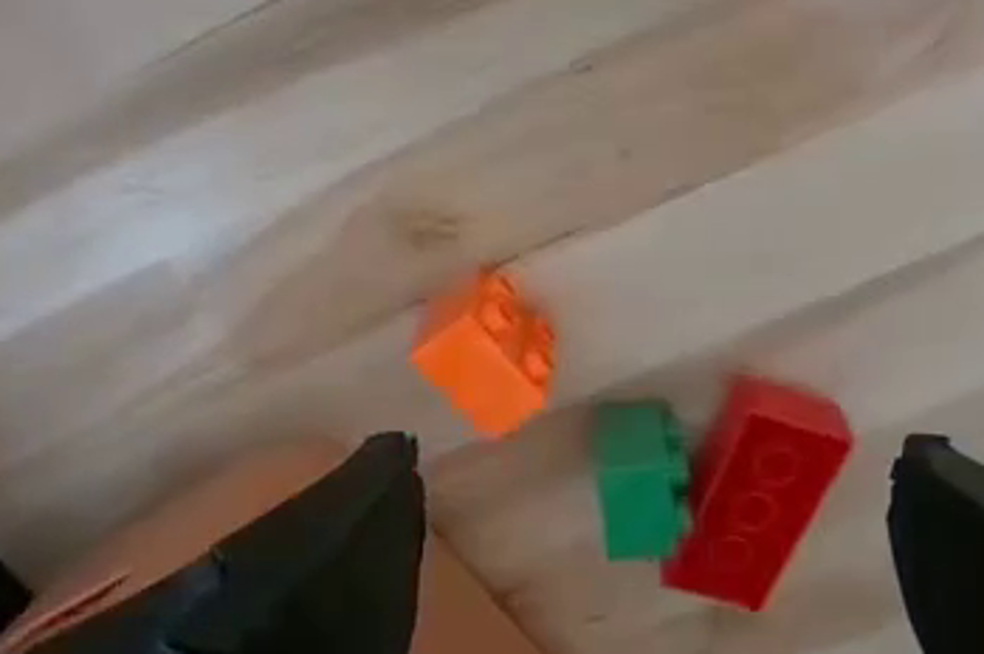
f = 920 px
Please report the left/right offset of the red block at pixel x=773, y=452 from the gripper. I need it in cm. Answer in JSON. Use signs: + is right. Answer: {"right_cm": 4.2}
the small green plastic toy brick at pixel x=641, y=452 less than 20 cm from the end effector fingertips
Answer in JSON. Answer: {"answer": true}
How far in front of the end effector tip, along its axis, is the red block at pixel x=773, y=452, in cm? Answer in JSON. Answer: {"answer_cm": 12.1}
